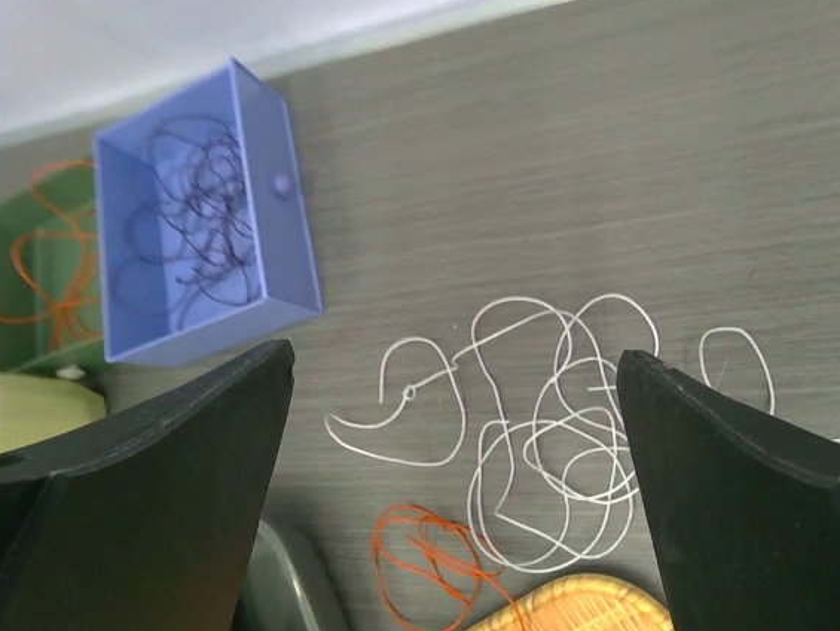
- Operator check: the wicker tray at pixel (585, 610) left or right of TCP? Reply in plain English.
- To bring the tool in line with the wicker tray at pixel (585, 610), nudge it right.
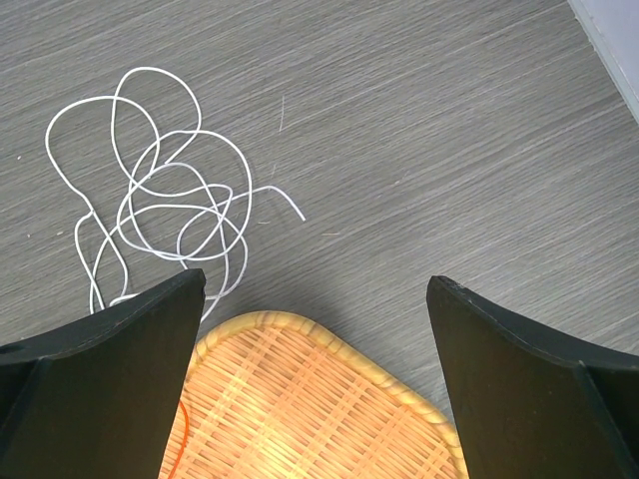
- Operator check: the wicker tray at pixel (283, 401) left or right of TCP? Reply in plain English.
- To bring the tool in line with the wicker tray at pixel (283, 401), nudge it left.
